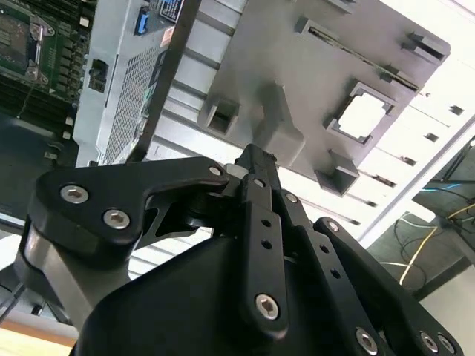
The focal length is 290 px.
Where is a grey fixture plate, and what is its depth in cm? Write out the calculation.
Position in the image: (268, 52)
Endpoints: (232, 39), (399, 114)
Size in the image = √((399 - 232)² + (114 - 39)²) = 183 px
True size ≈ 21.6 cm
Distance from the camera = focal length × true size / size in the image = 290 × 21.6 / 183 = 34.2 cm
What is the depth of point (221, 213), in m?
0.112
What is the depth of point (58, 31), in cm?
30.5
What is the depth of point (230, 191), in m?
0.114
